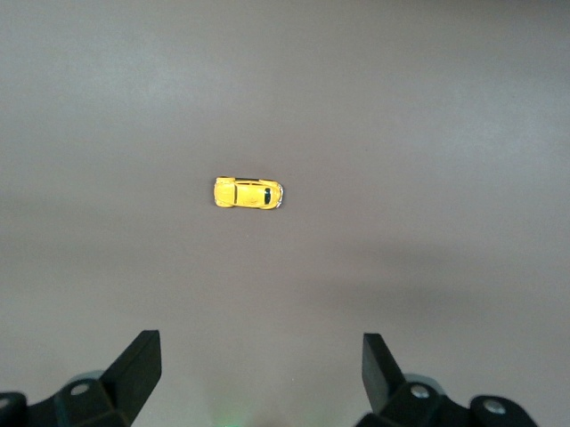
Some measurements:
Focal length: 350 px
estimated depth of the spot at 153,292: 60.3 cm
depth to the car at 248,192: 53.1 cm
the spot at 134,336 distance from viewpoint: 62.0 cm
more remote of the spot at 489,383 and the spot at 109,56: The spot at 489,383
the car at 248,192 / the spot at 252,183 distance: 1.7 cm
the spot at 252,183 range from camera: 53.9 cm
